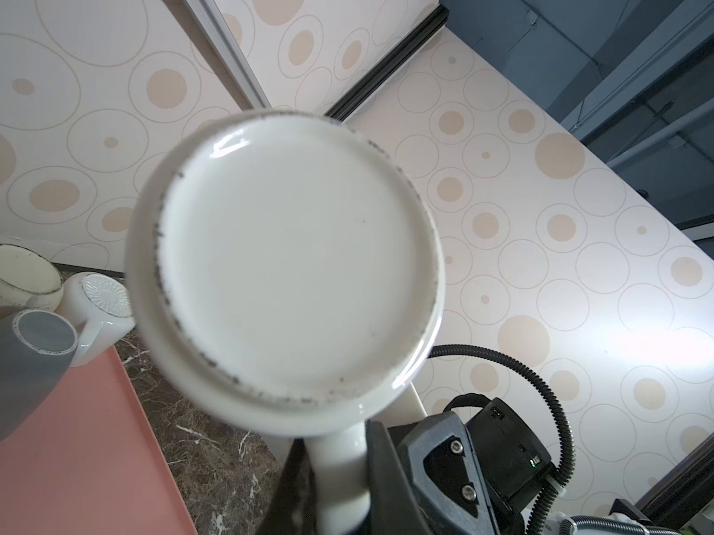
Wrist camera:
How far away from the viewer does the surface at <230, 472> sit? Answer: Looks like 47.5 cm.
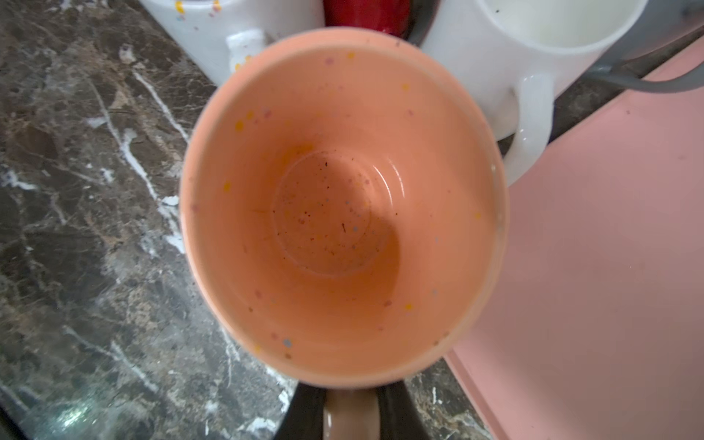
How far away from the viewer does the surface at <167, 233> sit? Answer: Looks like 18.5 cm.
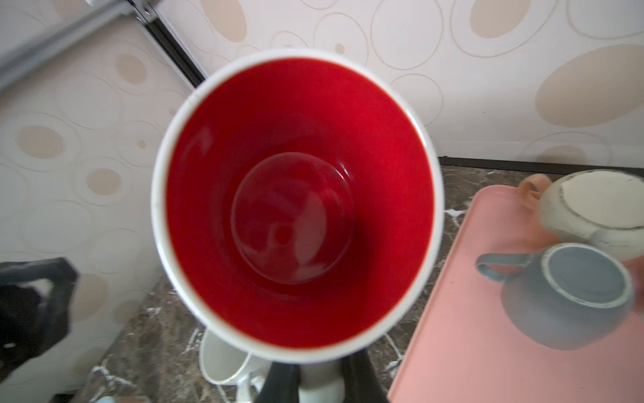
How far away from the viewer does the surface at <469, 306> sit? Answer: Looks like 29.0 cm.
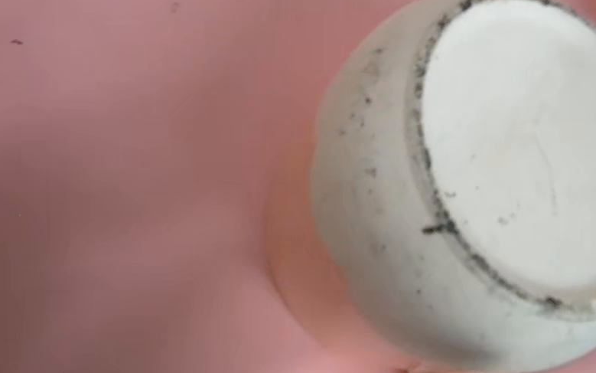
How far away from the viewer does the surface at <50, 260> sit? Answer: Looks like 16.4 cm.
